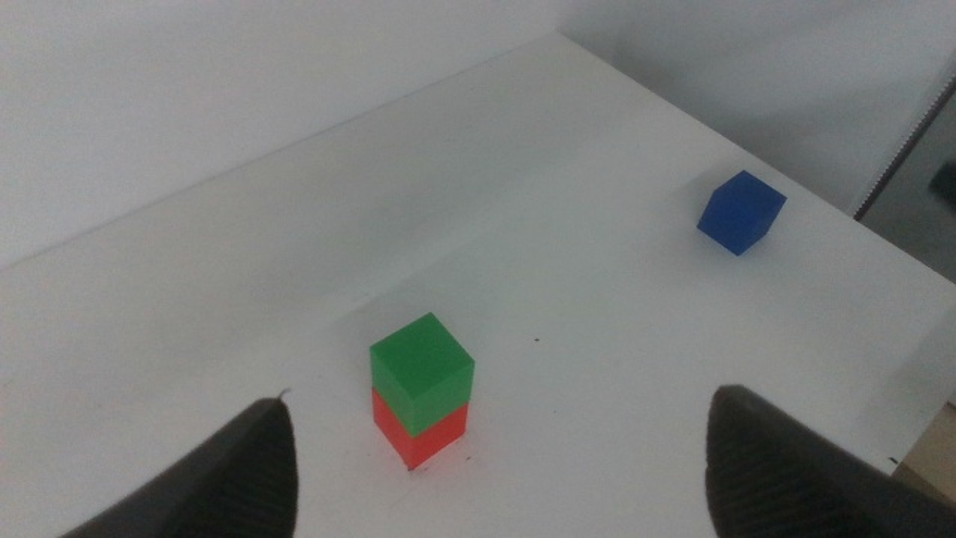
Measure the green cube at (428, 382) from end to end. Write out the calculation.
Physical size ~ 6.7 cm
Edges: (395, 331), (449, 413)
Size in pixels = sqrt((449 - 395)**2 + (413 - 331)**2) = 98 px
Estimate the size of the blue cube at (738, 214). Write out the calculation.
Physical size ~ 6.8 cm
Edges: (719, 243), (760, 181)
Size in pixels = sqrt((760 - 719)**2 + (243 - 181)**2) = 74 px
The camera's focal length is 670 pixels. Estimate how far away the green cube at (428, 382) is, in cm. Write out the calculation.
Depth = focal length * physical size / size in pixels = 670 * 6.7 / 98 = 45.8 cm
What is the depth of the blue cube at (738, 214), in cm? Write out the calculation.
Depth = focal length * physical size / size in pixels = 670 * 6.8 / 74 = 61.6 cm
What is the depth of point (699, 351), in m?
0.577
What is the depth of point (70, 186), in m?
0.596
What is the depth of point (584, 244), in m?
0.649
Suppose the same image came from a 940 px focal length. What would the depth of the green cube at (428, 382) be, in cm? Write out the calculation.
Depth = focal length * physical size / size in pixels = 940 * 6.7 / 98 = 64.3 cm
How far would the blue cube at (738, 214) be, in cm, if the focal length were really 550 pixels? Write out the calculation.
Depth = focal length * physical size / size in pixels = 550 * 6.8 / 74 = 50.5 cm
